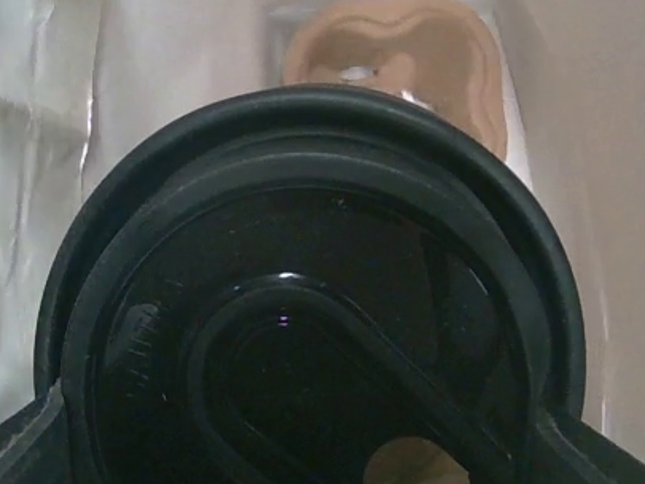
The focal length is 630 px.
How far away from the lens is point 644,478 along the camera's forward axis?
2.65 inches

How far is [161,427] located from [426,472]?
0.128 feet

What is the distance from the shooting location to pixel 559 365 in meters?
0.101

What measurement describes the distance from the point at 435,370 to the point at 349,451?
17 mm

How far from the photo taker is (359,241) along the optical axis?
91 millimetres

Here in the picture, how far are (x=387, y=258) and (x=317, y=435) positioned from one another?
2.8 cm

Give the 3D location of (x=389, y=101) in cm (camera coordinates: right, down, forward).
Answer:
(1.0, -2.2, 9.7)

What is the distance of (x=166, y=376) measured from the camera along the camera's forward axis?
0.300ft

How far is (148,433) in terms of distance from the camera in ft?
0.300

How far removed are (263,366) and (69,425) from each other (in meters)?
0.029

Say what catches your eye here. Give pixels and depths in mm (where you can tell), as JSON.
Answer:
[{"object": "brown pulp carrier", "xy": [406, 61]}, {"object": "takeout coffee", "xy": [311, 349], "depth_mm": 92}]

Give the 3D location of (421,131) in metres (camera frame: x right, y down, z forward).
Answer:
(0.015, -0.017, 0.097)

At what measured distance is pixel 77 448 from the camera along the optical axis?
90mm

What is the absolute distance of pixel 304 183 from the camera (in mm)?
90

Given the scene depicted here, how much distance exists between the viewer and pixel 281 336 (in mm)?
92
